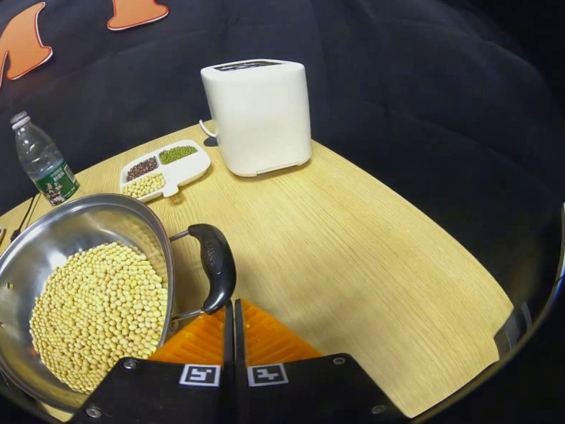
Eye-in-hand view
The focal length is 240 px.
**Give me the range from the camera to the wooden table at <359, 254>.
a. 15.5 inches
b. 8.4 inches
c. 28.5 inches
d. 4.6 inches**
b

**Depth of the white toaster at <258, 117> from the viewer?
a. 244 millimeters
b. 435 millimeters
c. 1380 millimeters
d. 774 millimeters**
a

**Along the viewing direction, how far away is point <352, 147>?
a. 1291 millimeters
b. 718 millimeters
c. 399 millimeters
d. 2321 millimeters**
b

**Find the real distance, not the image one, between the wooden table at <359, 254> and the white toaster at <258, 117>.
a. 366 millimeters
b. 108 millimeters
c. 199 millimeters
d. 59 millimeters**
c

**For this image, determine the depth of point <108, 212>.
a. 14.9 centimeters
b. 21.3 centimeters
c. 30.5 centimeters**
b

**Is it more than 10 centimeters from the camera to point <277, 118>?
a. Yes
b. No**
a

